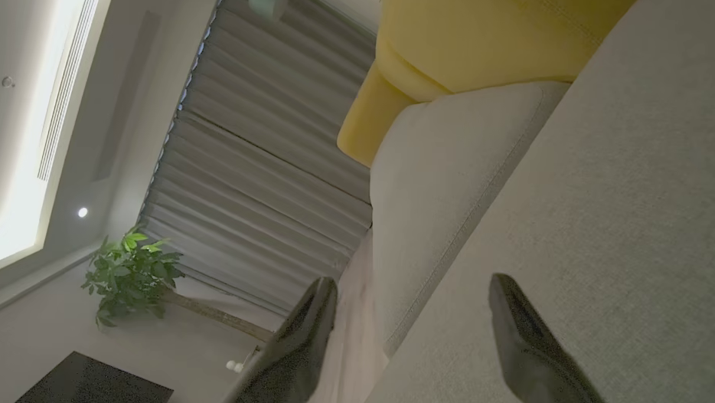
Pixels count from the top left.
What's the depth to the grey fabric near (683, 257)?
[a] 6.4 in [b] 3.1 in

a

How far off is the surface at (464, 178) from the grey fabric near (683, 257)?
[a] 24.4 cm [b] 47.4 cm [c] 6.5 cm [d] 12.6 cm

b

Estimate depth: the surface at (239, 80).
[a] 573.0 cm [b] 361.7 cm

b

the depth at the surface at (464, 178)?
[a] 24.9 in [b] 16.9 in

a

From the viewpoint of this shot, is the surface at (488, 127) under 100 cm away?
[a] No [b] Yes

b

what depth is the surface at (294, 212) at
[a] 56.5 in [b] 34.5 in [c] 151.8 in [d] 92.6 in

c

